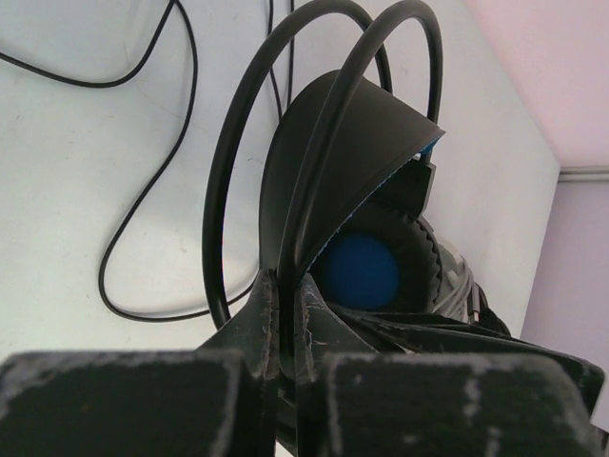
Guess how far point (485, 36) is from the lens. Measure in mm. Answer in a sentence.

The distance between the lens and point (485, 36) is 659mm.

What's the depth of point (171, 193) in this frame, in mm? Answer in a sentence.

The range from the camera to point (171, 193) is 336mm.

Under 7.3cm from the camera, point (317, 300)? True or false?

false

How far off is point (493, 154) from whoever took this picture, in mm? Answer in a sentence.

Seen from the camera, point (493, 154) lies at a depth of 707mm.

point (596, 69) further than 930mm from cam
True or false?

false

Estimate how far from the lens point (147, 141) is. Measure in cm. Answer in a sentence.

Along the camera's viewing axis, point (147, 141) is 32.0cm out.

